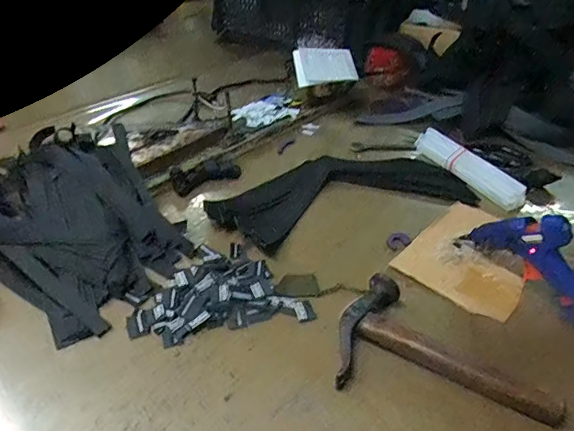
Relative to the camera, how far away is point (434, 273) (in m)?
0.500

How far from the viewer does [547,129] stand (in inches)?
29.61

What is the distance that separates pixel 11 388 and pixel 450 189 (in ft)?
1.817

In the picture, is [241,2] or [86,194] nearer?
[86,194]

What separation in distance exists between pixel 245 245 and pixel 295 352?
0.525 feet

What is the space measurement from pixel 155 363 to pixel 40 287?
15.5 centimetres

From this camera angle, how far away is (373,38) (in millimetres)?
934

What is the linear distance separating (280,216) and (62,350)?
0.928ft

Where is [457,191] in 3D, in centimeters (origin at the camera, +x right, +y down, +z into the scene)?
(23.5, -3.4, 63.6)

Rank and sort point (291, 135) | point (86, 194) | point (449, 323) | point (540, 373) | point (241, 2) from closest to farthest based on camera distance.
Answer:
point (540, 373)
point (449, 323)
point (86, 194)
point (291, 135)
point (241, 2)

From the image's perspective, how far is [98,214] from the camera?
20.71 inches

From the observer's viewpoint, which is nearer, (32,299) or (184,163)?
(32,299)

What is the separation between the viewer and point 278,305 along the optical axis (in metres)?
0.463

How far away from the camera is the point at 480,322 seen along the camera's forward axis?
45.4cm

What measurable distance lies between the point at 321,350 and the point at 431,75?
2.074ft

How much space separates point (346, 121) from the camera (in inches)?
32.42

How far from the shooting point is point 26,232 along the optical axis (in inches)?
19.41

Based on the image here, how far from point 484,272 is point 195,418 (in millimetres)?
334

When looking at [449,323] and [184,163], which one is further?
[184,163]

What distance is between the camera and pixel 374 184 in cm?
65.1

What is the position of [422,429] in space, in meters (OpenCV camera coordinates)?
(0.108, 0.171, 0.367)

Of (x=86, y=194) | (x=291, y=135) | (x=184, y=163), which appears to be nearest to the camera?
(x=86, y=194)

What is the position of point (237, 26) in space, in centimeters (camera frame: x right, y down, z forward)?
(-12.3, -47.1, 114.9)
